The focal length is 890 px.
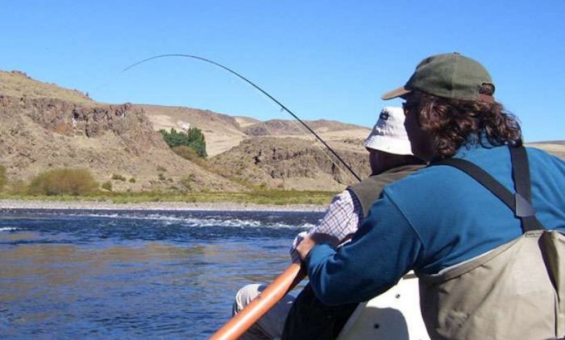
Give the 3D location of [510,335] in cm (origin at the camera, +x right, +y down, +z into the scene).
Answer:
(59, 43, 229)

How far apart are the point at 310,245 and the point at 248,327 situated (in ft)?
1.15

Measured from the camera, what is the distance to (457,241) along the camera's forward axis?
91.4 inches

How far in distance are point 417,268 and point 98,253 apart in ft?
45.7

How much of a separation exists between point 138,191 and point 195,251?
51.0 meters

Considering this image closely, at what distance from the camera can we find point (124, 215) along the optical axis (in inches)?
1547

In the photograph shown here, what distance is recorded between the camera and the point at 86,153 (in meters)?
69.8

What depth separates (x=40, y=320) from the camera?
25.6ft

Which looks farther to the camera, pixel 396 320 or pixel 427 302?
pixel 396 320

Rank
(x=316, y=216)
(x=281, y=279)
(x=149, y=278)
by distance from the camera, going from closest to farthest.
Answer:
(x=281, y=279) < (x=149, y=278) < (x=316, y=216)

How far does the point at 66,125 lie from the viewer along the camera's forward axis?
7419cm

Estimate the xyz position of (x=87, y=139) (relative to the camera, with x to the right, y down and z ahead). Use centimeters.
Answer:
(-1632, -258, 7400)

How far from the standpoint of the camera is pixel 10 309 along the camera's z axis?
843 centimetres

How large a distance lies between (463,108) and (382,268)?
1.64 ft

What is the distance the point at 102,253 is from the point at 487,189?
1411 centimetres

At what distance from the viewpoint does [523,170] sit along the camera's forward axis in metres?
2.39

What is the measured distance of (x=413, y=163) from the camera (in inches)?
131

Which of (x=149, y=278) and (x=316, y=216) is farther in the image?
(x=316, y=216)

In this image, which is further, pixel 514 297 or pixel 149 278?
pixel 149 278

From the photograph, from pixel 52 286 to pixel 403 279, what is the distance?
7.72m

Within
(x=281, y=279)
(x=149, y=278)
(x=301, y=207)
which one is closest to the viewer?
(x=281, y=279)

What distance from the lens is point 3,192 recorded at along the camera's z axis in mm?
59781

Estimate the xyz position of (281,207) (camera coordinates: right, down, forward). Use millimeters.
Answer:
(-91, 2481, 58219)
